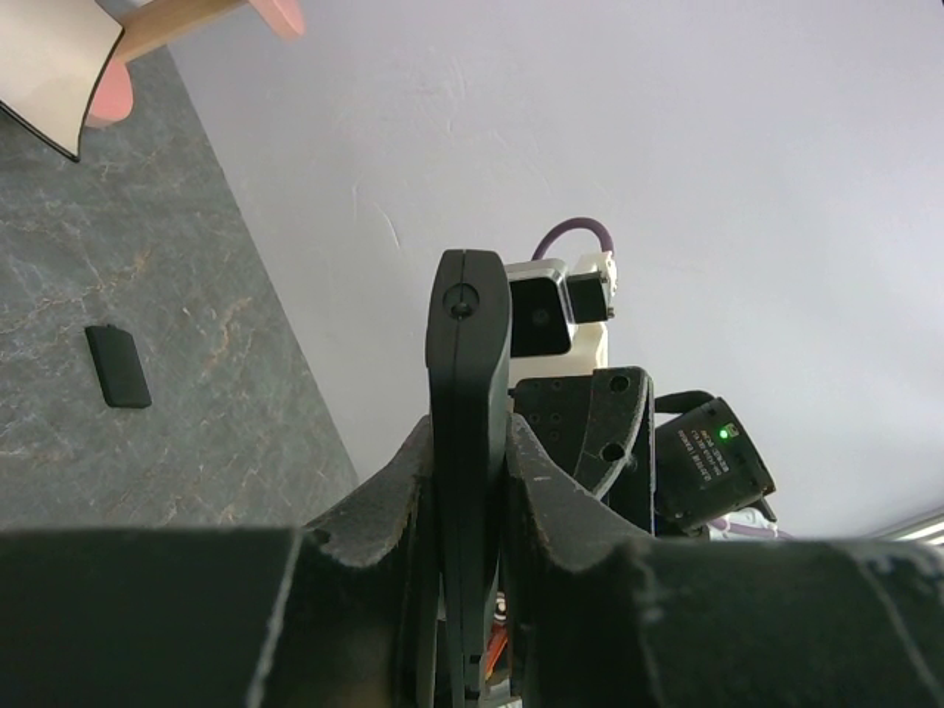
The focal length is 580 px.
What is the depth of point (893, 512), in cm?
80.0
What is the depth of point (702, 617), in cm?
3.1
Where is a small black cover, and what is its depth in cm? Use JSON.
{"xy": [112, 347], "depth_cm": 38.8}
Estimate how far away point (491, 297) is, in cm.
9.5
